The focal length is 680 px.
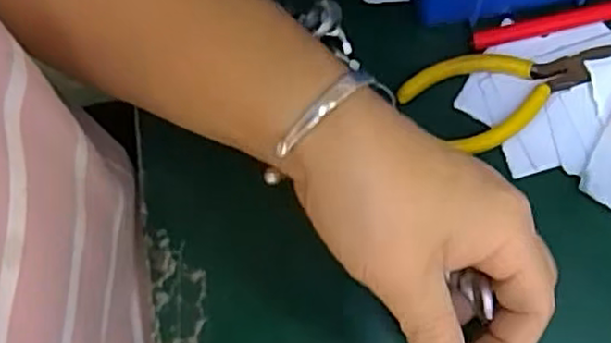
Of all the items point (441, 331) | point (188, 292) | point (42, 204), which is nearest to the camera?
point (42, 204)

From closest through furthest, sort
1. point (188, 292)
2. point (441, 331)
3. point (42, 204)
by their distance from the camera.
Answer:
point (42, 204) → point (441, 331) → point (188, 292)

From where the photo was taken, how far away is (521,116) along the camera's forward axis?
313mm

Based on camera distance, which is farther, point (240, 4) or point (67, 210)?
point (240, 4)

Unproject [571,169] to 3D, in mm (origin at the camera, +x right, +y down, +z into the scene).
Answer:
(123, -1, 306)

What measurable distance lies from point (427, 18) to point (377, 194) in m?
0.145

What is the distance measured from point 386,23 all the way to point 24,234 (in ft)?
0.675

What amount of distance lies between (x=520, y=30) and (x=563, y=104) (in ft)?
0.139

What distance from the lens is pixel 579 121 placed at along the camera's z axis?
1.012 feet

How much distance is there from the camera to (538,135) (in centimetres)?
31.1

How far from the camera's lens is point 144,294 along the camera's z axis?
32.5 centimetres

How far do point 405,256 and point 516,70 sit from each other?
0.136 metres

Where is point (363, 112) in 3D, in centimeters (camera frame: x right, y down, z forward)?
(2.0, -2.0, 23.3)

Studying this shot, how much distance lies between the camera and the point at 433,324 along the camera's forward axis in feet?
0.792

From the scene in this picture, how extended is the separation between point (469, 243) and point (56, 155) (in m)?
0.139

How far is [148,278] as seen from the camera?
1.065 ft

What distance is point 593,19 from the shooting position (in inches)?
12.73

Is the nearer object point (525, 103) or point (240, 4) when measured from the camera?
point (240, 4)

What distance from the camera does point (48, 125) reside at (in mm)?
227

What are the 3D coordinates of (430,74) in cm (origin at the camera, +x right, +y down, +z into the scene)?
(6.0, -4.7, 32.4)

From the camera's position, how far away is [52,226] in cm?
22.2

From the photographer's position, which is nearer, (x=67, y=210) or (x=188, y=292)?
(x=67, y=210)
